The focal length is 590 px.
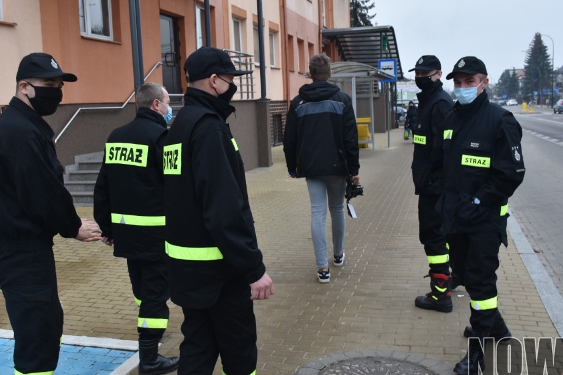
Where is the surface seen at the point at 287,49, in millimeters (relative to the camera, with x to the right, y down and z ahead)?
(259, -5637, 24086)

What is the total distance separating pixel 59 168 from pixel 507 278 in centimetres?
457

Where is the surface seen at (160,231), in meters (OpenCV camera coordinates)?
(-0.79, 0.29, 3.86)

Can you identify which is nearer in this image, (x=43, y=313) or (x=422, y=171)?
(x=43, y=313)

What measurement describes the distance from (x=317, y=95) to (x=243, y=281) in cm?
325

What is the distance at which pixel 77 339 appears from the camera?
4.55 metres

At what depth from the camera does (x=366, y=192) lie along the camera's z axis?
1208cm

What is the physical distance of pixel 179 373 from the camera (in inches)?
117

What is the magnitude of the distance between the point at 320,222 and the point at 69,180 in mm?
6380

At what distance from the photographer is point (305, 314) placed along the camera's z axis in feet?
16.6

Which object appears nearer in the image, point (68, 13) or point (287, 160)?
point (287, 160)

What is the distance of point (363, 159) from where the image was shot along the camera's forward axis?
19.4 meters

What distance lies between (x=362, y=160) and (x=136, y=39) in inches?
407

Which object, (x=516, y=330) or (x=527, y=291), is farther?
(x=527, y=291)

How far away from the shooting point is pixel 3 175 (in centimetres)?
297

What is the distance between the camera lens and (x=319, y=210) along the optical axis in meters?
5.93

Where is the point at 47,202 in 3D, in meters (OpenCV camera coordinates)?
(-1.20, 0.08, 2.99)

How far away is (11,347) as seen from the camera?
4.41 m

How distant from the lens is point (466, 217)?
376cm

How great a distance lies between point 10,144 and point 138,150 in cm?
99

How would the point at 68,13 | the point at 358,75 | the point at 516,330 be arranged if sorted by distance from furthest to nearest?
the point at 358,75 → the point at 68,13 → the point at 516,330

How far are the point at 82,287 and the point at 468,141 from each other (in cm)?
407

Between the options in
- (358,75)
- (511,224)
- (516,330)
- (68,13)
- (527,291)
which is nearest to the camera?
(516,330)
